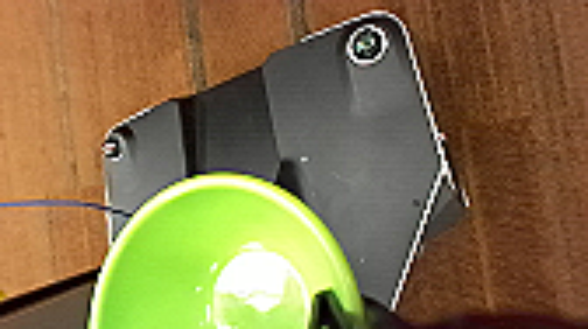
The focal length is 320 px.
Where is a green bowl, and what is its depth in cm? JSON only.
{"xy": [222, 264], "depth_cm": 17.1}
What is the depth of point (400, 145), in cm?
42.6
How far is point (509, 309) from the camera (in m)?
0.62
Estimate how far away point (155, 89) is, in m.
0.97
